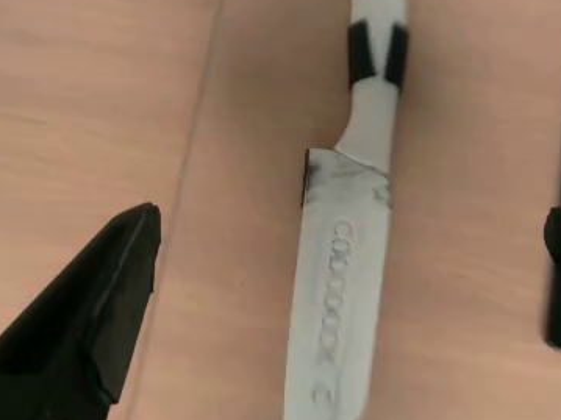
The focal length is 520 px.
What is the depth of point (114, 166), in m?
0.291
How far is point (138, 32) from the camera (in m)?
0.302
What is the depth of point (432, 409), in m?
0.279
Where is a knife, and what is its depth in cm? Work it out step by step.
Location: (347, 170)
Edges: (304, 212), (390, 221)
Apparent size = sqrt((390 - 304)^2 + (221 - 212)^2) = 86 px
Physical size ≈ 4.6 cm
Depth = focal length * physical size / apparent size = 520 * 4.6 / 86 = 27.8 cm
